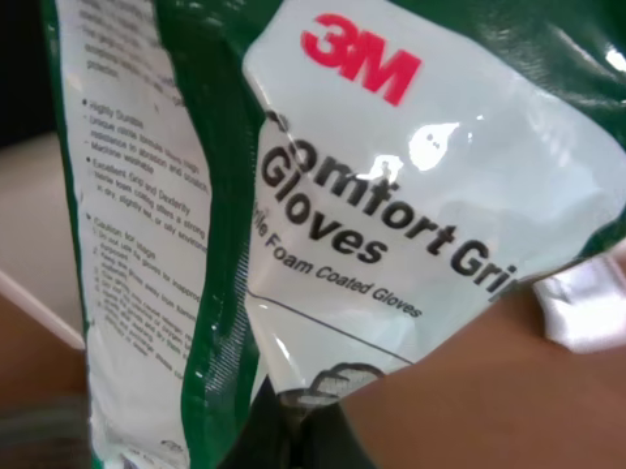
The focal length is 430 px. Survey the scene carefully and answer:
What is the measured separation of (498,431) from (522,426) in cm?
2.8

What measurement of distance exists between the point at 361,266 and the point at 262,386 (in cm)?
3.1

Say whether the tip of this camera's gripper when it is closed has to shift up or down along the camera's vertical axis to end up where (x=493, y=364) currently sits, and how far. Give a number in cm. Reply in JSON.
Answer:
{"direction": "down", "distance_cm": 14.2}

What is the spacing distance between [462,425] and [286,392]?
537mm

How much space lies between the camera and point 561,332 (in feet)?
1.79

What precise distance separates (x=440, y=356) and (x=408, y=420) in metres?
0.10

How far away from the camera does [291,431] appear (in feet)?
0.22

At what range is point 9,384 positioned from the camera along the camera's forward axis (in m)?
0.67

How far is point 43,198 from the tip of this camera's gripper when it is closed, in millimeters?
620

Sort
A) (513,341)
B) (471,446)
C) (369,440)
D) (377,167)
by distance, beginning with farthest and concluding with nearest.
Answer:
(513,341) > (369,440) > (471,446) > (377,167)

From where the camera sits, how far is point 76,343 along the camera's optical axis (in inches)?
30.87

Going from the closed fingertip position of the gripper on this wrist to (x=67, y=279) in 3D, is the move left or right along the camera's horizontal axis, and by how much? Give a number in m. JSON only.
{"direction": "left", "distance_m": 0.403}

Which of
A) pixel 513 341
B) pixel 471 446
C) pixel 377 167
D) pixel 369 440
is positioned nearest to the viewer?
pixel 377 167

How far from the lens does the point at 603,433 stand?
48.6cm

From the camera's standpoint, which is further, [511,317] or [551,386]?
[511,317]

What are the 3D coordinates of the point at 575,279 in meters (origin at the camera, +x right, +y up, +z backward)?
(0.341, -0.058, -0.555)

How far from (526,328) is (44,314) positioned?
0.79 m

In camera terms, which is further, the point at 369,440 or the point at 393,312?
the point at 369,440

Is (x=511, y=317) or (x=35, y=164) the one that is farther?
(x=511, y=317)

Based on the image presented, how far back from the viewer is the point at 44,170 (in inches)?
21.79

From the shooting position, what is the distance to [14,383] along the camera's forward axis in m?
0.68

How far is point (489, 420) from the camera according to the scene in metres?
0.53

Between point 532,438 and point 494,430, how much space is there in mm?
41

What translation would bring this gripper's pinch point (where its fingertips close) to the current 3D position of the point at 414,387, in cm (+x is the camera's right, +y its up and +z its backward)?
(14.2, -17.6, -48.8)

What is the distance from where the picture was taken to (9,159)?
0.54 meters

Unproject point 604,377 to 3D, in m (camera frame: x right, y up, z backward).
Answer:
(0.362, -0.177, -0.530)

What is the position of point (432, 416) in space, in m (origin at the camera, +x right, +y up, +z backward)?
(0.154, -0.235, -0.548)
